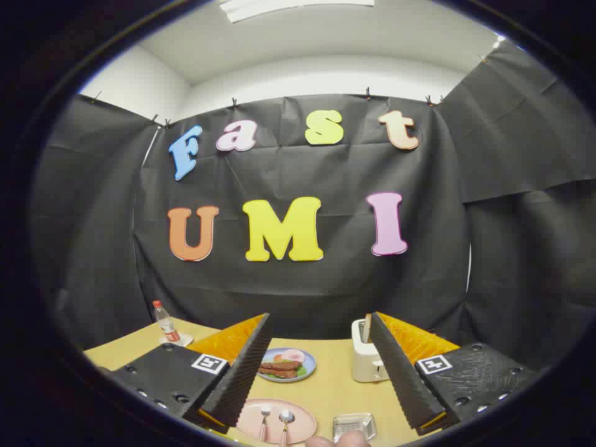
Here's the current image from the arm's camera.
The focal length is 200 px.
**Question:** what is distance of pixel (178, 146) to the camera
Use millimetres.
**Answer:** 999 mm.

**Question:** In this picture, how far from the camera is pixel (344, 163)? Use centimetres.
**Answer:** 88.0 cm.

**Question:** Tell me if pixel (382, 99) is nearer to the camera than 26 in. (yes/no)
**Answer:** No.

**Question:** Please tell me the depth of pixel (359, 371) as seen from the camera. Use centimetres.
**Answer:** 34.4 cm.

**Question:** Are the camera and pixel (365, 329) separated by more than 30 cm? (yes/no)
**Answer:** Yes.

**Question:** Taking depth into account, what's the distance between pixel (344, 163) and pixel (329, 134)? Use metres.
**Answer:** 0.212 m.

